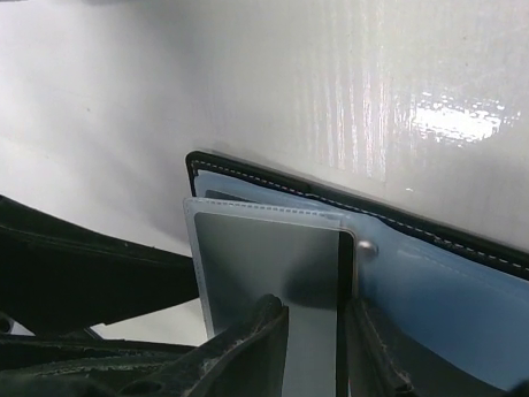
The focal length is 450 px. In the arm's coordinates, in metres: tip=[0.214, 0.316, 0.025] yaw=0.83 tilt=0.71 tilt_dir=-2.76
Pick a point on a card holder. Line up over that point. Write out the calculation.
Card holder: pixel (513, 317)
Spot straight below the gripper: (327, 296)
Gap right in the image ≈ 0.057 m
Gap up in the image ≈ 0.017 m, ignoring height (the point only appears below the landing spot because of the viewpoint)
Image right, in the arm's axes = (cos(yaw), sin(yaw)) = (cos(0.83), sin(0.83)) = (0.675, 0.738)
Image up, in the arm's axes = (-sin(yaw), cos(yaw)) = (-0.738, 0.675)
Move = gap right × image right + gap up × image up = 0.057 × (0.675, 0.738) + 0.017 × (-0.738, 0.675) = (0.026, 0.054) m
New position = tip + move = (0.214, 0.316) + (0.026, 0.054) = (0.240, 0.370) m
Length of the move = √(0.026² + 0.054²) = 0.060 m
Already lined up (within 0.02 m)? 0.060 ≥ 0.02, so no
